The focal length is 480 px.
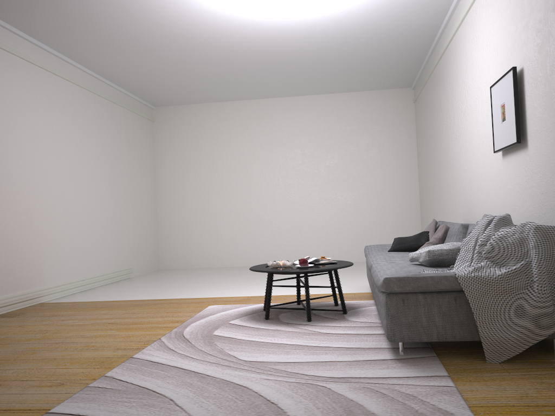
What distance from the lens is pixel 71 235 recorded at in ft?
21.3

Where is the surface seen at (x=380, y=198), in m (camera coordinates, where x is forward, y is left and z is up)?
(9.01, -1.57, 0.19)

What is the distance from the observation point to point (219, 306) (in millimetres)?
4885

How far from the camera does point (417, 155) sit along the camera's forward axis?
8.95m

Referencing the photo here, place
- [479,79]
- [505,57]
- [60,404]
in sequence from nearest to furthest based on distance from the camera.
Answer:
1. [60,404]
2. [505,57]
3. [479,79]

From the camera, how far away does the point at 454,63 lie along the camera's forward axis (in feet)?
18.6

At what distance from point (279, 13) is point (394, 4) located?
129cm

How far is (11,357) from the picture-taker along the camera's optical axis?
3.33m

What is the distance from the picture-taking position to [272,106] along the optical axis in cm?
926

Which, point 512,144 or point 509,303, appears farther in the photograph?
point 512,144

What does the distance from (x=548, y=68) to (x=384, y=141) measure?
19.4 ft

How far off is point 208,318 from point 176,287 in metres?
2.47

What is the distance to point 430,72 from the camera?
7118mm

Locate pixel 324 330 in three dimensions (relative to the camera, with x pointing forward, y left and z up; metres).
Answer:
(3.64, -0.21, -0.92)

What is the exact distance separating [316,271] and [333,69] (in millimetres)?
4614

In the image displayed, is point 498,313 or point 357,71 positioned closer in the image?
point 498,313

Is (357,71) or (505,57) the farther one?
(357,71)

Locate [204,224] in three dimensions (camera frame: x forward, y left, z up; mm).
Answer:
(9363, 1796, -312)

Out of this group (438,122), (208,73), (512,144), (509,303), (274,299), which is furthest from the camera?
(208,73)

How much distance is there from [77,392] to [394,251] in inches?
134

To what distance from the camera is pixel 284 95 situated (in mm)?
9107

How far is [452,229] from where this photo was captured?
15.0 ft

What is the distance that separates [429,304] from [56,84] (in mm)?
5712
